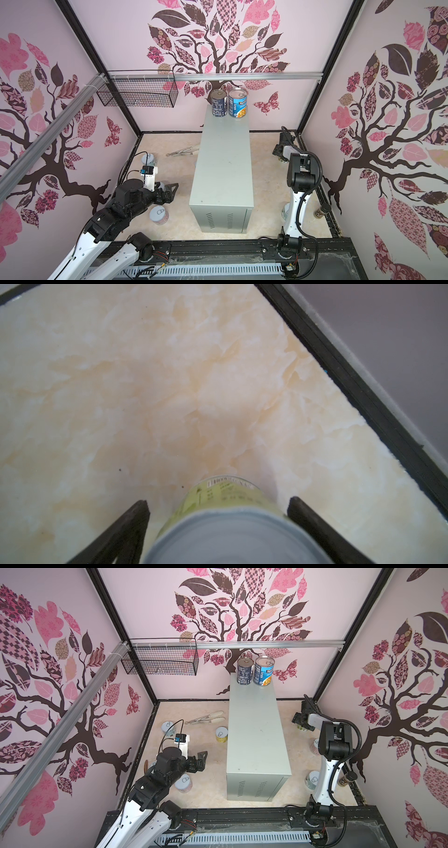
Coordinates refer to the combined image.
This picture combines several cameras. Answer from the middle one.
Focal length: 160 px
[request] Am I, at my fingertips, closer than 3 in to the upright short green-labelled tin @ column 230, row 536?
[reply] yep
